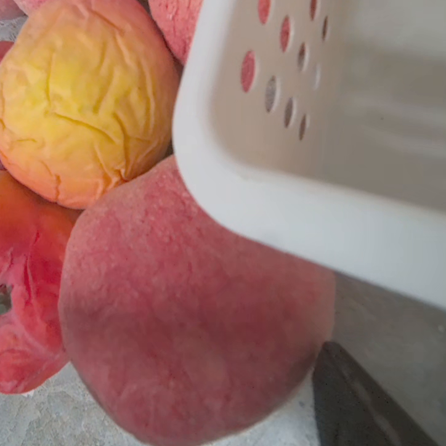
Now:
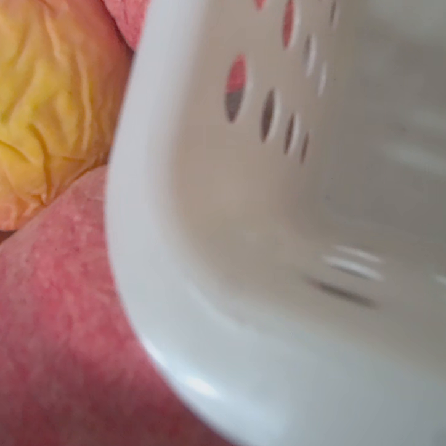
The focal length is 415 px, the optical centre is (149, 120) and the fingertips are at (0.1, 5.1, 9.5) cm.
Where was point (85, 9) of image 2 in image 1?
[143, 28]
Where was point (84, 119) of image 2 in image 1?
[150, 108]
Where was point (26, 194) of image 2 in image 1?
[110, 170]
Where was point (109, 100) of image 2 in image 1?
[165, 93]
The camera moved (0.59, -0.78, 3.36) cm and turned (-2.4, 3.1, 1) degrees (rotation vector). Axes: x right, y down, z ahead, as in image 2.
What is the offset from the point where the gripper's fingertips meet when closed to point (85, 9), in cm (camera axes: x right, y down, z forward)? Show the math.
In image 1: (143, 28)
Lens distortion: small
Corrected for the turn = (143, 28) rotated by (2.4, -3.1, -1) degrees = (119, 10)
Parallax in x = 119 - 85 = 34 px
Pixels from centre = 119 - 149 = -30 px
Depth = (focal length · move right - pixels from centre · move ahead) / parallax = (415 · 0.59 - (-30) · 3.36) / 34 = (244.85 - (-100.8)) / 34 = 345.65 / 34 = 10.2 cm
Right of the camera ≈ -1.6 cm
Down from the camera ≈ -2.5 cm
Offset = (right, down, depth) - fingertips = (-1.6, -2.5, 10.2) - (0.1, 5.1, 9.5) = (-1.7, -7.6, 0.7) cm
Would the fingertips close on that exact spot? no
